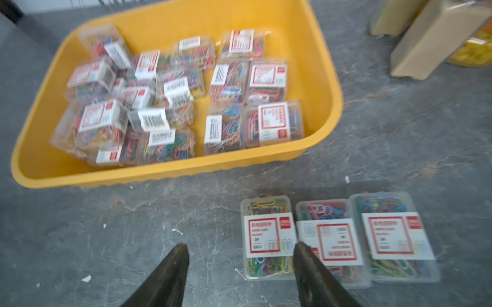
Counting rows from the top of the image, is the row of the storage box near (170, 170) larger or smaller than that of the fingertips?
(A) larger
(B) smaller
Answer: (B)
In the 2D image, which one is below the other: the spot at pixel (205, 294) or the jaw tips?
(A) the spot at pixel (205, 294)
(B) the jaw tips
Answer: (A)
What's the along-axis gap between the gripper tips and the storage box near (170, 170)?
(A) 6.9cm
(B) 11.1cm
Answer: (A)
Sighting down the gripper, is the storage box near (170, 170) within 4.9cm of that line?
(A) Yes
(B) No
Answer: (B)
